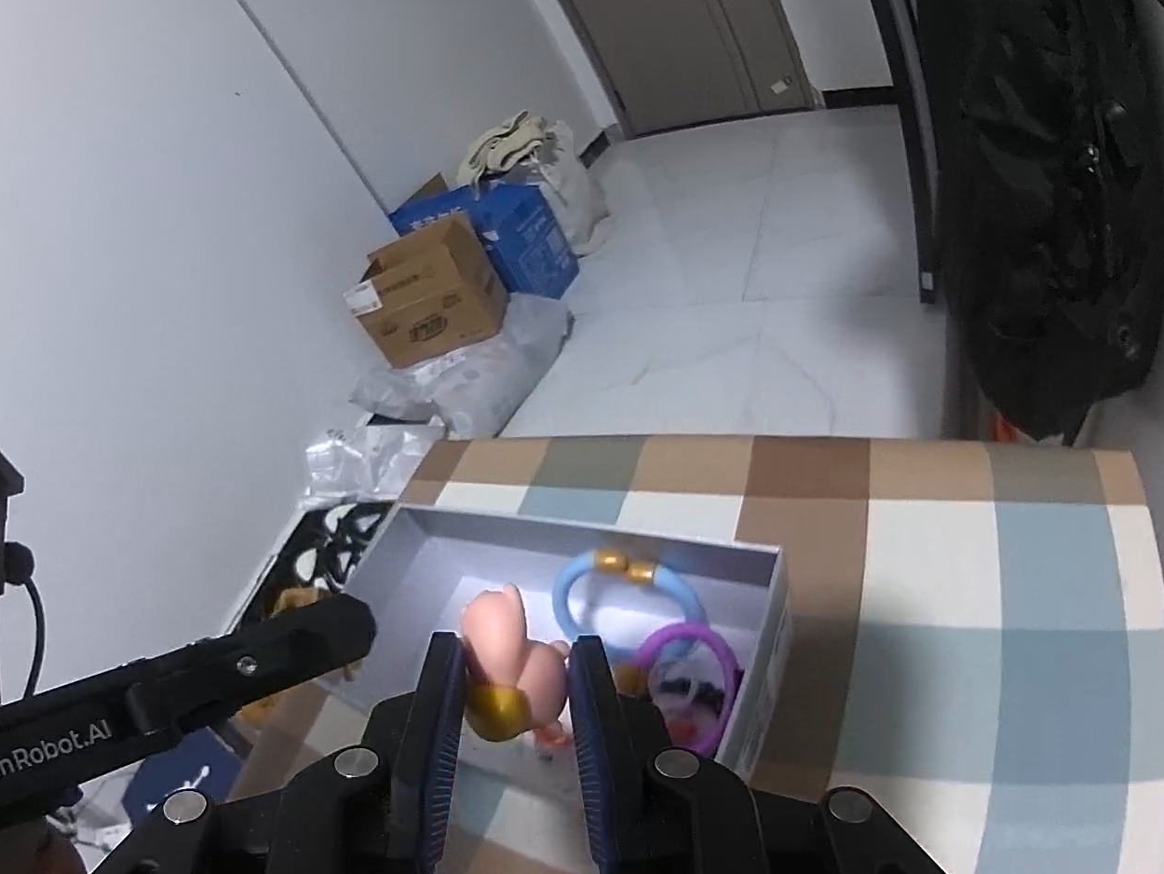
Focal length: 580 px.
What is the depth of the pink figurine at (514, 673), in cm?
12.7
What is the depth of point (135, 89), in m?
0.674
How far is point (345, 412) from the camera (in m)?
1.194
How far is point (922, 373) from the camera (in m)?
0.742
